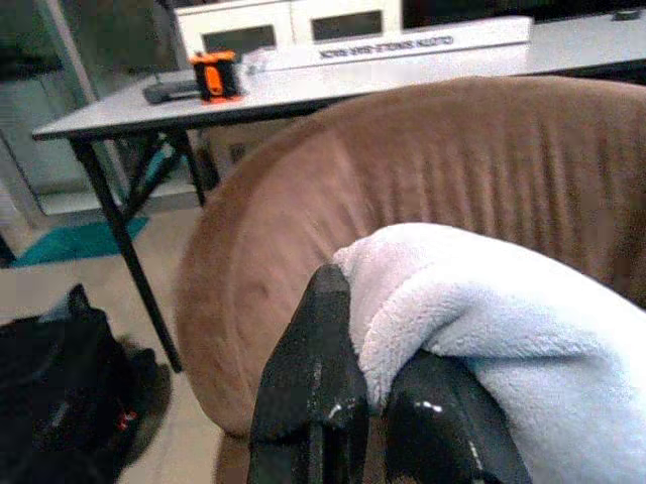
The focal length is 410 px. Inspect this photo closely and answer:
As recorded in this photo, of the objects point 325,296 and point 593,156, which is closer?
point 325,296

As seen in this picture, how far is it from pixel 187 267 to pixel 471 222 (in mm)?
416

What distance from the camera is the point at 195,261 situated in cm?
52.2

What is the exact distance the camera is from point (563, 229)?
2.007 feet

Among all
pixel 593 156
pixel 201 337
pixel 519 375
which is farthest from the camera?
pixel 593 156

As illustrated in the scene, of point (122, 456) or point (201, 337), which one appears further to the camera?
point (122, 456)

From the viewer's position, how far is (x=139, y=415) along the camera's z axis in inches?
41.73

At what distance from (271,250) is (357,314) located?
0.48 metres

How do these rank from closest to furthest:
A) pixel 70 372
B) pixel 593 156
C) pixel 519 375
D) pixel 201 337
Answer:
pixel 519 375, pixel 201 337, pixel 593 156, pixel 70 372

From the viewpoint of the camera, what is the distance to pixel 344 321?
7.0cm

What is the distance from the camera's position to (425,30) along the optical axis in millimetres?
1060

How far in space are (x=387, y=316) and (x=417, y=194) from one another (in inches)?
22.67

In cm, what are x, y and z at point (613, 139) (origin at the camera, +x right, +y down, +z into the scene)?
(41.1, -14.8, 58.1)

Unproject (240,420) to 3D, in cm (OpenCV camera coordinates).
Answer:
(-10.9, 23.0, 52.8)

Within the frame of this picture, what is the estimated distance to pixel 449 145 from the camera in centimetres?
61.5

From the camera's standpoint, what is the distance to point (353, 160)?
609mm

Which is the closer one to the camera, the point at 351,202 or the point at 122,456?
the point at 351,202

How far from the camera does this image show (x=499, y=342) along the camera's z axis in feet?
0.20

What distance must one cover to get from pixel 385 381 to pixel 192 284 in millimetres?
478

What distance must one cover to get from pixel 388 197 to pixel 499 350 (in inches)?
22.23

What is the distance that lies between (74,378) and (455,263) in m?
1.04

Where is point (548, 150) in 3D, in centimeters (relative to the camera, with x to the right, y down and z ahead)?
(33.0, -13.6, 60.2)

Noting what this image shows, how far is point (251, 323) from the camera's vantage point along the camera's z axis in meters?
0.51
